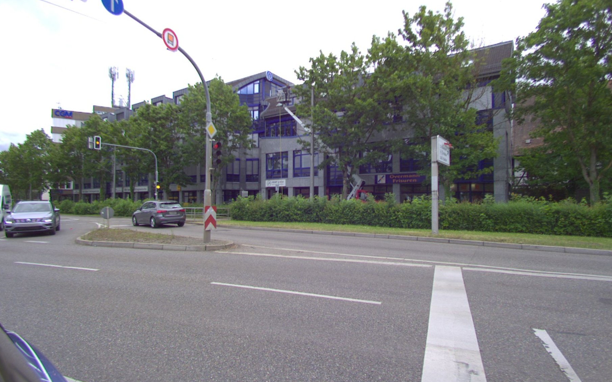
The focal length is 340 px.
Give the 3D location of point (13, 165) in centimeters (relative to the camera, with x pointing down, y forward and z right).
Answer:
(-488, 6527, -5728)

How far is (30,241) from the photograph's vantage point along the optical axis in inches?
542

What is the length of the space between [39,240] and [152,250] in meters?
7.38

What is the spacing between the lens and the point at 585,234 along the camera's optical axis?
44.0 ft

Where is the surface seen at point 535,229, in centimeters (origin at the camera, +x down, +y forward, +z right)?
(156, 1419, 963)

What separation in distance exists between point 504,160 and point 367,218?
12.7 m

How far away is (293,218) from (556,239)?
44.3 ft

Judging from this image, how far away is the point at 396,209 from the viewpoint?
1755 cm

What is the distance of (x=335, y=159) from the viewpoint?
2970cm

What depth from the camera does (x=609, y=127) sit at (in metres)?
18.3

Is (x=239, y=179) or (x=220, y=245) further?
(x=239, y=179)

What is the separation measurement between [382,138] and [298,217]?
1258 cm

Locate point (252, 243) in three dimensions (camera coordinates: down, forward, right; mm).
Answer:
(1693, 11096, -1767)

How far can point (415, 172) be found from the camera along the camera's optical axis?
2753 cm

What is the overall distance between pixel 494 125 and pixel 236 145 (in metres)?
24.7

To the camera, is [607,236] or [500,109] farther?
[500,109]

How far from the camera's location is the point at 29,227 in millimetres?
15804

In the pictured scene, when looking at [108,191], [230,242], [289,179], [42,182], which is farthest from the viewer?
[42,182]

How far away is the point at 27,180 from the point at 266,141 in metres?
58.9

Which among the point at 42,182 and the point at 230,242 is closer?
the point at 230,242

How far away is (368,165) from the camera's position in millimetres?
30078

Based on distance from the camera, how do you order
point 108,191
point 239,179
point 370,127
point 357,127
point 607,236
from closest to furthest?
1. point 607,236
2. point 357,127
3. point 370,127
4. point 239,179
5. point 108,191

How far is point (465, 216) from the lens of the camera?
15684 millimetres
